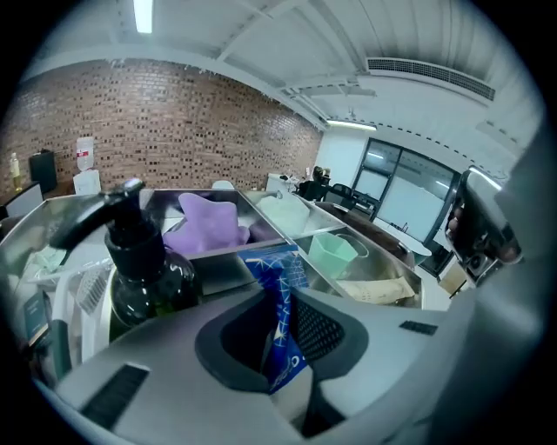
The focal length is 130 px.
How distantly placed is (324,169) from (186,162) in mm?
3132

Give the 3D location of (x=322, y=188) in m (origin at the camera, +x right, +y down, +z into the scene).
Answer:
(0.967, -0.778, 2.810)

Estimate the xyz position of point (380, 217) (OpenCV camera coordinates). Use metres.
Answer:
(3.793, -0.194, 4.214)

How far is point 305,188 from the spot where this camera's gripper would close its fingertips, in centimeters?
316.2

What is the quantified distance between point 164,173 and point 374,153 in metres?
6.25

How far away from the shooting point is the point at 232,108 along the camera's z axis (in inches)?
90.06

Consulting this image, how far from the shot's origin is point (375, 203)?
4.17 meters

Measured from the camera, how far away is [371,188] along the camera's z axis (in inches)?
167.82

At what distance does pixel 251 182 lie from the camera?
3711mm

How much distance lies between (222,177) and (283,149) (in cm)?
213.2

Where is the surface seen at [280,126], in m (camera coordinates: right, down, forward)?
(0.047, -2.828, 3.350)

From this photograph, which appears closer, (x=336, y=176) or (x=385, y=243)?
(x=385, y=243)

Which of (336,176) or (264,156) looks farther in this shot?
(336,176)

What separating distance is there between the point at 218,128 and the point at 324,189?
2715 mm

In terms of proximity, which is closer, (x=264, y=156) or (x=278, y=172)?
(x=264, y=156)

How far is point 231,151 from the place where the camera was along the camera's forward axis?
285.4cm

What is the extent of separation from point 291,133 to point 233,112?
6.683 ft

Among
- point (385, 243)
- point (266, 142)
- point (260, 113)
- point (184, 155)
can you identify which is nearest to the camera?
point (385, 243)

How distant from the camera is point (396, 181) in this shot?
359.6cm

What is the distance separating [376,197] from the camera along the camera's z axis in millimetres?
4205

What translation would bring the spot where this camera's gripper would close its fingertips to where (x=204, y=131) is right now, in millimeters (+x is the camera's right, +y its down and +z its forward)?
(-1564, -1955, 2090)

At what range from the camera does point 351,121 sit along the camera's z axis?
3413 millimetres

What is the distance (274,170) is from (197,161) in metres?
2.33

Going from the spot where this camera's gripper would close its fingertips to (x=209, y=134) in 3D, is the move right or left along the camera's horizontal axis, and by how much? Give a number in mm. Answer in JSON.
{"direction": "left", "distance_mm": 1490}

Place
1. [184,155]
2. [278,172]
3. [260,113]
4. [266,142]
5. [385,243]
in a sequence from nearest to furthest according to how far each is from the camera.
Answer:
1. [385,243]
2. [184,155]
3. [260,113]
4. [266,142]
5. [278,172]

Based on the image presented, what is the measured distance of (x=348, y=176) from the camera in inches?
178.83
